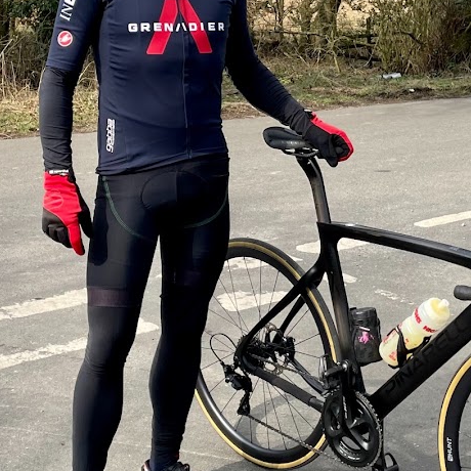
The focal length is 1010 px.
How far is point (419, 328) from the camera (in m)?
3.051
